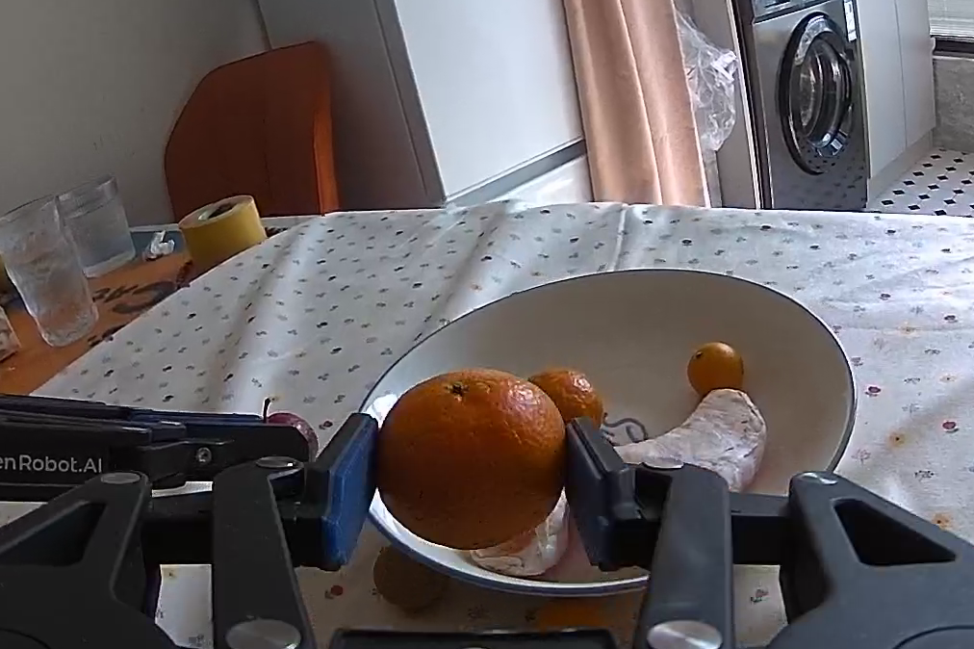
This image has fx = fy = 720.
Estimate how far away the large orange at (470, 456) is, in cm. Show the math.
Real size ≈ 3.3 cm
Edges: (470, 370), (470, 549)
Size in the image = 549 - 370 = 179 px
Distance = focal length · real size / size in the image = 720 · 3.3 / 179 = 13.3 cm
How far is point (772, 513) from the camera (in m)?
0.09
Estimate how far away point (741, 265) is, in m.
0.42
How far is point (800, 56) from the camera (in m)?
1.63
